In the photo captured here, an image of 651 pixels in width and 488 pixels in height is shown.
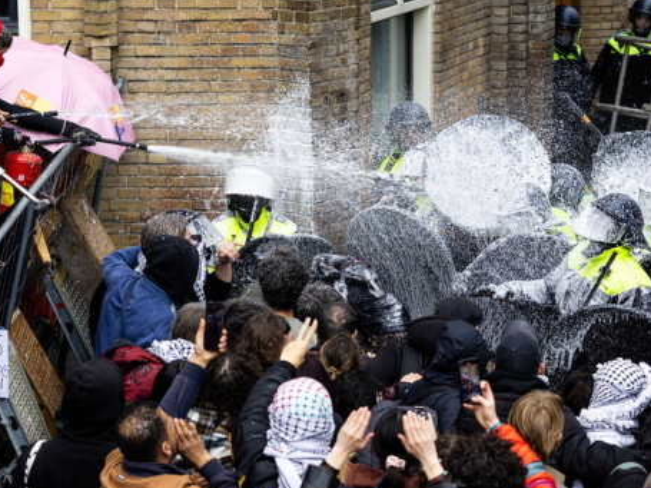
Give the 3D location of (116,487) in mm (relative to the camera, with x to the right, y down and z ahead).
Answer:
(-722, 841, 4947)

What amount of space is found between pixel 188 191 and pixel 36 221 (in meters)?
3.57

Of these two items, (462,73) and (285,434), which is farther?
(462,73)

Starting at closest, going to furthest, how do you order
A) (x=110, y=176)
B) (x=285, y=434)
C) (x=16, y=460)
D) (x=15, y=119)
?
(x=285, y=434), (x=16, y=460), (x=15, y=119), (x=110, y=176)

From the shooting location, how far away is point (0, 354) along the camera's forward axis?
5823mm

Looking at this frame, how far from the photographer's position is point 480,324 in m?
6.55

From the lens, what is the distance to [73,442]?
5.27 m

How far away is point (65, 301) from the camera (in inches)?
302

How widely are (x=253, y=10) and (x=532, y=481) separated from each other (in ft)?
18.4

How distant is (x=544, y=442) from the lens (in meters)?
5.02

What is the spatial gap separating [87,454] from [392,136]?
5185 mm

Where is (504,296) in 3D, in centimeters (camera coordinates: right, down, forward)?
(92, 27, 736)

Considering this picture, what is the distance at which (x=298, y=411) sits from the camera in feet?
15.9

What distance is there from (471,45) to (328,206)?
3958 millimetres

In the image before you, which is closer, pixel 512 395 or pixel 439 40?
pixel 512 395

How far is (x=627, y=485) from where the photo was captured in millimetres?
4897

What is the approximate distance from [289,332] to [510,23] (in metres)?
8.70

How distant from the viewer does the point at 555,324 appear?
6918 mm

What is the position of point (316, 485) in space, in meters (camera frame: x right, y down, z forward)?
(-0.03, 0.78, 4.62)

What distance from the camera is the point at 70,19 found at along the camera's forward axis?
381 inches

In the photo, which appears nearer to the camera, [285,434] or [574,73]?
[285,434]

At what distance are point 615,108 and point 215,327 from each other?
26.9 ft

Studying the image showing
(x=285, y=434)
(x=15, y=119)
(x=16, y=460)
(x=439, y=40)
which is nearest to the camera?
(x=285, y=434)
